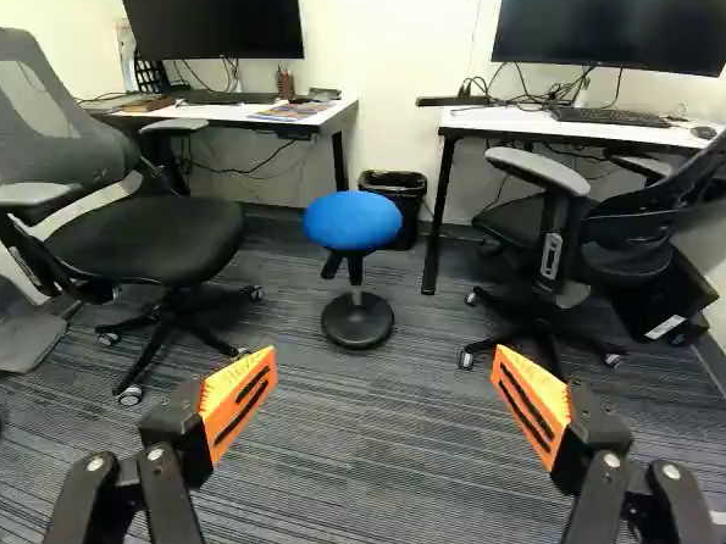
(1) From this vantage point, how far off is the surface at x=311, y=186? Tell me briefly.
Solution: From where the picture was taken, the surface at x=311, y=186 is about 195.8 centimeters away.
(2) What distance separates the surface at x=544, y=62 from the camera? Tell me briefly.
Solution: The surface at x=544, y=62 is at a depth of 118.2 centimeters.
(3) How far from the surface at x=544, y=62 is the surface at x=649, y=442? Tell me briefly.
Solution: The distance from the surface at x=649, y=442 to the surface at x=544, y=62 is 148.0 centimeters.
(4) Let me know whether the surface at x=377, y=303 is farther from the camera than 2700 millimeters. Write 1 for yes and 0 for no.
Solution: 0
